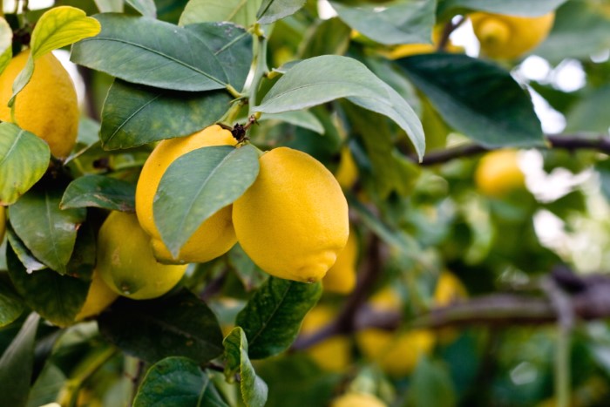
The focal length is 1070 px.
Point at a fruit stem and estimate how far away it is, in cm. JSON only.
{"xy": [258, 67], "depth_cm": 72.0}
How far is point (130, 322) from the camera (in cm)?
75.5
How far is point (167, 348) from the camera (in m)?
0.737
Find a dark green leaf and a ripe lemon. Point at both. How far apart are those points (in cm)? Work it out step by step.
Dark green leaf: at (338, 86), depth: about 59.1 cm
Ripe lemon: at (211, 227), depth: about 62.6 cm
Offset in the image plane: about 10.7 cm
Depth offset = 62.6 - 59.1 = 3.5 cm
Straight-line distance = sqrt(offset in the image plane^2 + depth offset^2) = sqrt(10.7^2 + 3.5^2) = 11.3 cm
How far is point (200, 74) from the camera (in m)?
0.673
